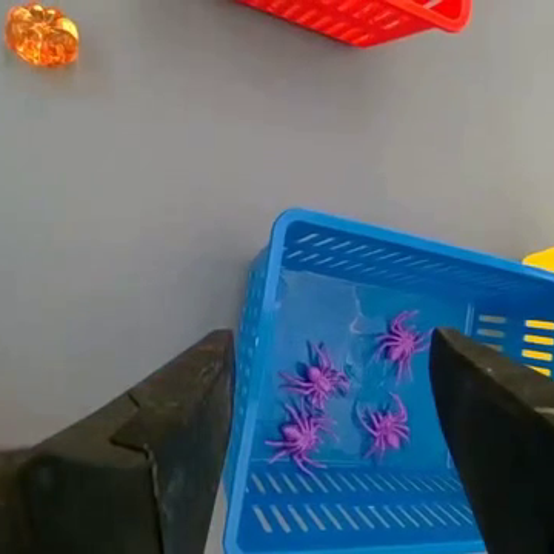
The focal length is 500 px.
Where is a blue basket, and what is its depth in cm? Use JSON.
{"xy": [343, 271], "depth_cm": 22.0}
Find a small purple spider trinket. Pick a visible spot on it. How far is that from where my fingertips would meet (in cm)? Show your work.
Where the fingertips would meet: at (331, 362), depth ~ 10.9 cm
Small purple spider trinket: at (299, 431), depth ~ 21.8 cm
Forward = object depth - fingertip depth = 21.8 - 10.9 = 10.9 cm
Right of the fingertips ~ -0.3 cm
Down from the fingertips ~ 4.9 cm
Distance = sqrt(forward**2 + right**2 + down**2) = sqrt(10.9**2 + (-0.3)**2 + 4.9**2) = 12.0 cm
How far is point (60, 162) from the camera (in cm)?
18.6
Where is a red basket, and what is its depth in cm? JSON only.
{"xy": [365, 23], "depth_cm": 20.6}
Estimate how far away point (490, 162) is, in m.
0.272
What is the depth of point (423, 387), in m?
0.248
